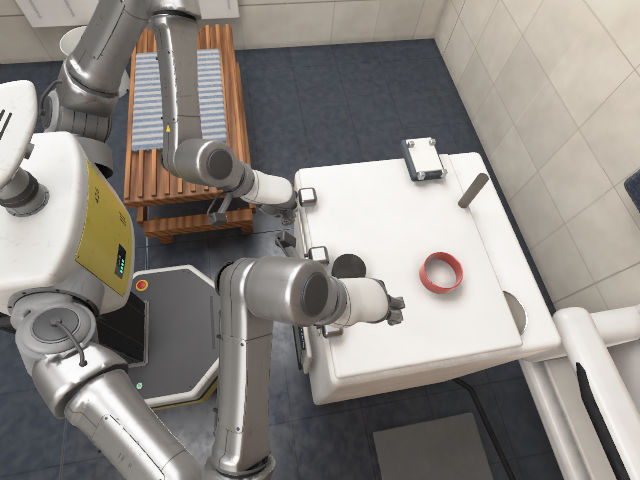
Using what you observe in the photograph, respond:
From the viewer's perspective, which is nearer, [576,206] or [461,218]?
[461,218]

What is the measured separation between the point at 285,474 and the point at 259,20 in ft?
8.205

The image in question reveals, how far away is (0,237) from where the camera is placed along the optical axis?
2.030ft

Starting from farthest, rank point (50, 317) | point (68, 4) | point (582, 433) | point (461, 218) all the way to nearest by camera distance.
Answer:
point (68, 4)
point (582, 433)
point (461, 218)
point (50, 317)

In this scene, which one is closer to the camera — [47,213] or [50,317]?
[50,317]

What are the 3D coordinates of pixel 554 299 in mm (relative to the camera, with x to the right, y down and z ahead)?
(1166, 296, 1896)

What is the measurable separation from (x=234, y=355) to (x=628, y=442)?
1.208 metres

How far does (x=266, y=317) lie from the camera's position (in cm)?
43.1

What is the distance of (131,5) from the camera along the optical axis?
0.626 meters

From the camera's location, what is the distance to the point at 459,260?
101.3 centimetres

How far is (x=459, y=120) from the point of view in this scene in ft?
7.938

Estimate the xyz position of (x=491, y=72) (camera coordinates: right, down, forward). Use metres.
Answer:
(0.970, -0.948, 2.158)

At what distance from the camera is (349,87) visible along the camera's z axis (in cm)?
248.5

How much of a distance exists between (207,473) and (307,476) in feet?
4.084

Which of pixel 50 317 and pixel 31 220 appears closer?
pixel 50 317

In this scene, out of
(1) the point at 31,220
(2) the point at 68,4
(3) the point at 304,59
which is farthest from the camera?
(3) the point at 304,59

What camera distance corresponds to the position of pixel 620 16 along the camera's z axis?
4.548ft

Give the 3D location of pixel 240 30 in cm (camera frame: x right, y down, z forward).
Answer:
(-51.1, -134.6, 245.1)

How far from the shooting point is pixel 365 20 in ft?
8.331

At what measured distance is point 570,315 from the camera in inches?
47.77

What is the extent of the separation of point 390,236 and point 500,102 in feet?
5.076

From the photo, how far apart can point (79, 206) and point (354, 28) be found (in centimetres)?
244.3

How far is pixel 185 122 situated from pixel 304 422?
1.373 metres
